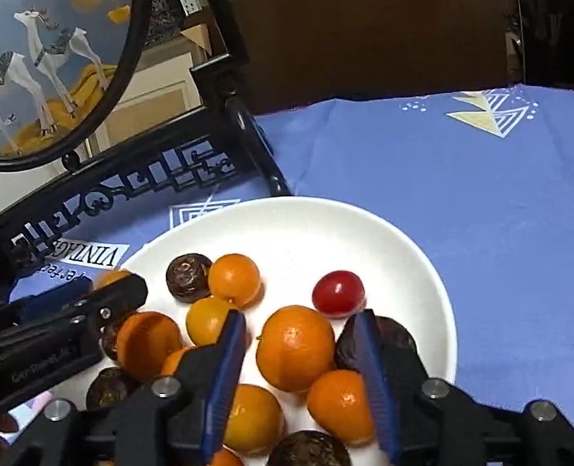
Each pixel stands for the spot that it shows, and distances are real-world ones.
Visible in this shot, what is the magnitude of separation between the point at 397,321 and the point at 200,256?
0.492ft

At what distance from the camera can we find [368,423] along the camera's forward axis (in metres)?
0.145

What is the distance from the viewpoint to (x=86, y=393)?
0.212 m

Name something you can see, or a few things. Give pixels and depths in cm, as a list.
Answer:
- white plate [424,263]: 19.7 cm
- tangerine [296,345]: 17.2 cm
- blue-clothed bench [508,179]: 26.8 cm
- framed deer screen [15,40]: 23.7 cm

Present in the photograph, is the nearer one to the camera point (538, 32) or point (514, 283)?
point (514, 283)

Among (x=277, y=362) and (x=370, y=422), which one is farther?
(x=277, y=362)

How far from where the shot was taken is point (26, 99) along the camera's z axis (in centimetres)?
27.3

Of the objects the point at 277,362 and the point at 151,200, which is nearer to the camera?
the point at 277,362

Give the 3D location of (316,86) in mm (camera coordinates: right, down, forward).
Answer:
(81, -418, 994)

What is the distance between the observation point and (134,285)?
0.614 ft

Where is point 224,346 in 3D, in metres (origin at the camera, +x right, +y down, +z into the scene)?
(-0.017, 0.032, 0.098)

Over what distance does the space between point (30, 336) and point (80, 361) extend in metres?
0.023

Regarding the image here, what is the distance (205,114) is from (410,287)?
0.804ft

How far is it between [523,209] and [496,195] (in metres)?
0.027

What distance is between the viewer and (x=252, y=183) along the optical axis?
380 mm

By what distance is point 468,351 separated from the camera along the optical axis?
0.185m

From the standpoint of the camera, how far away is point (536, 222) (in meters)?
0.230

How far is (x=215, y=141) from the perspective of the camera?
1.161ft
